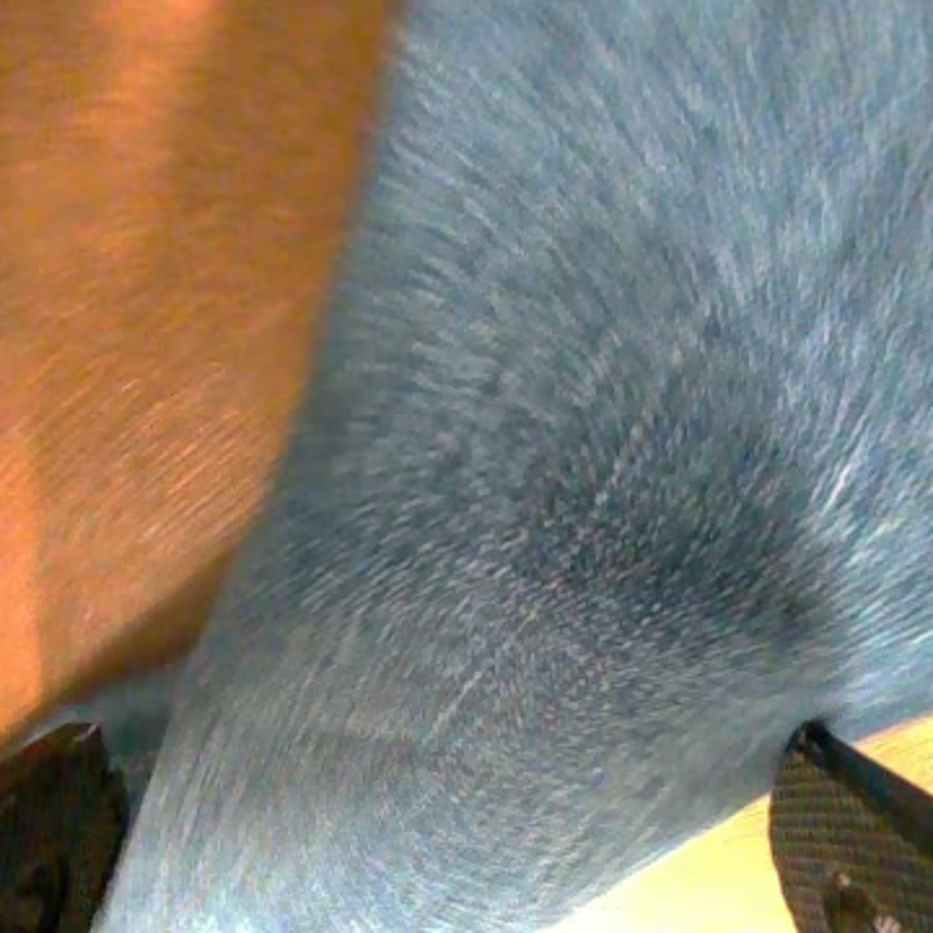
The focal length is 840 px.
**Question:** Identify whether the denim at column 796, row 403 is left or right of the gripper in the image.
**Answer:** right

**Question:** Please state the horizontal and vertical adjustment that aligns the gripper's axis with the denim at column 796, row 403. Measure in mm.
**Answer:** right by 57; up by 23

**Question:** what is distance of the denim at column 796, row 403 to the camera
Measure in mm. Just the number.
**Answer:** 137

